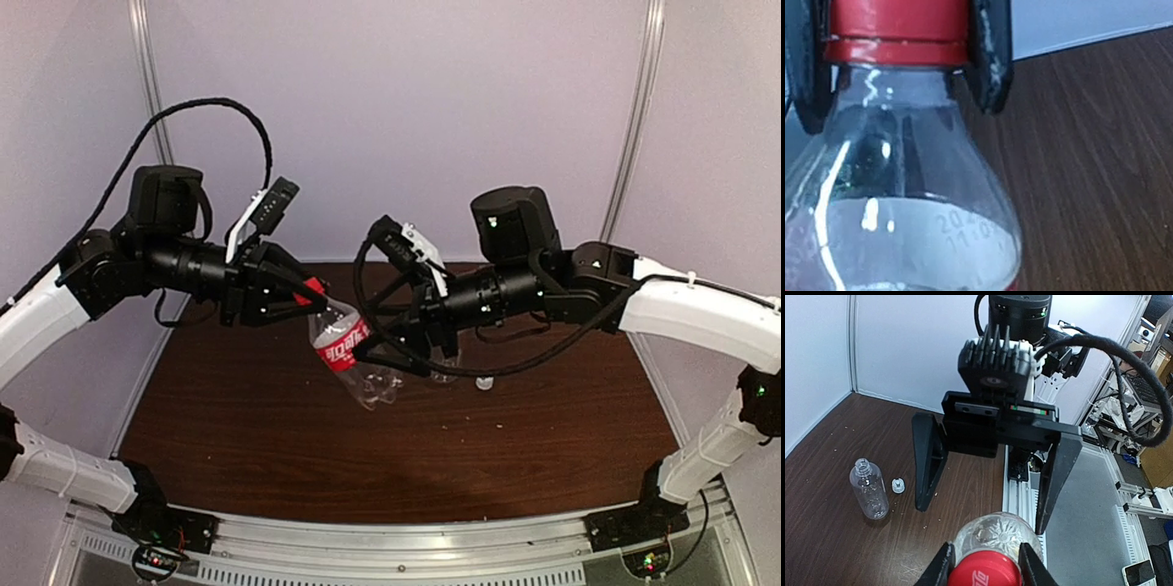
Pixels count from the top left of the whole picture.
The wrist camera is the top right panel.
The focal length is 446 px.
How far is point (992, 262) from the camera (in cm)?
8.3
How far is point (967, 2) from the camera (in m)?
0.088
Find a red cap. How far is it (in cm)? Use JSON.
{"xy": [895, 17], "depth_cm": 7.8}
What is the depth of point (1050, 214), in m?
0.474
